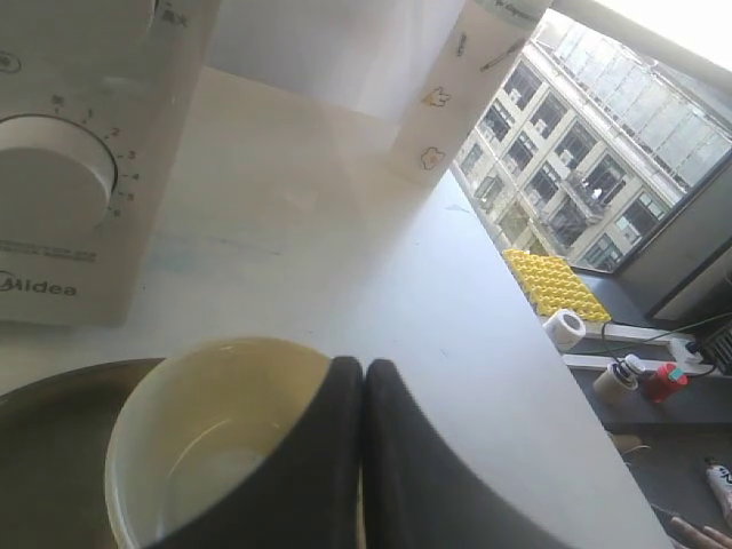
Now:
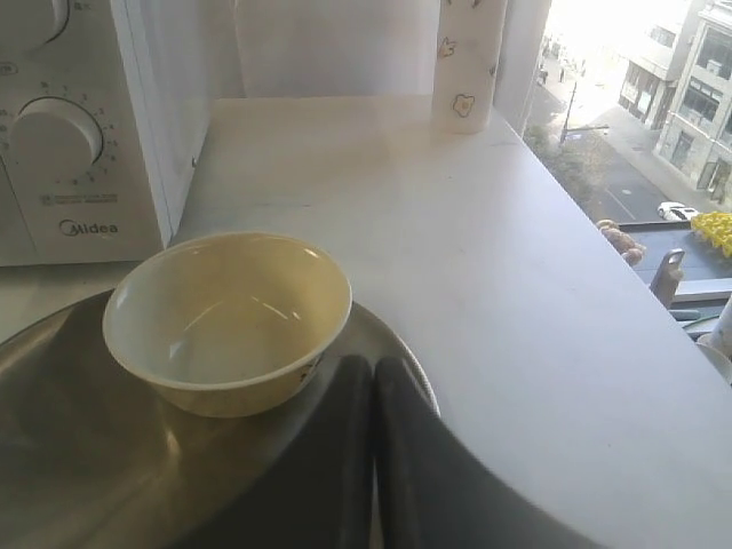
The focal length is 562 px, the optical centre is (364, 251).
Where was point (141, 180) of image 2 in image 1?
[141, 241]
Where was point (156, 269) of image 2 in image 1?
[163, 386]
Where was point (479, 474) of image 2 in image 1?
on the gripper
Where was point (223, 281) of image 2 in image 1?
[236, 396]
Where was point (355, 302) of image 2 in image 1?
hidden
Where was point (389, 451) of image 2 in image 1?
on the gripper
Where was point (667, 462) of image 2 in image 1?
out of view
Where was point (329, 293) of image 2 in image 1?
hidden
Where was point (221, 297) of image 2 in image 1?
[227, 415]
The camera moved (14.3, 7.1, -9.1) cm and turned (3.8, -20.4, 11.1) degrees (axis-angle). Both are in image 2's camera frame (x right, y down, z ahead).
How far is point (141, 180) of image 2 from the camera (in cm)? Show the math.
In image 1: (141, 241)
Lens distortion: small
Without the rotation = (141, 241) rotated by (-3.8, 20.4, -11.1) degrees = (356, 299)
Shift in x = 356 − 141 = 215 px
Pixels from centre = 356 − 364 = -8 px
Depth = (focal length × move right − pixels from centre × move ahead) / shift = (562 × 14.3 − (-8) × (-9.1)) / 215 = (8036.6 − 72.8) / 215 = 7963.8 / 215 = 37.0 cm
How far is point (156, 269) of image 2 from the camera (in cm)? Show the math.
In image 1: (163, 386)
Lens distortion: small
Without the rotation = (163, 386) rotated by (-3.8, 20.4, -11.1) degrees = (400, 434)
Shift in x = 400 − 156 = 244 px
Pixels from centre = 400 − 364 = 36 px
Depth = (focal length × move right − pixels from centre × move ahead) / shift = (562 × 14.3 − 36 × (-9.1)) / 244 = (8036.6 − (-327.6)) / 244 = 8364.2 / 244 = 34.3 cm
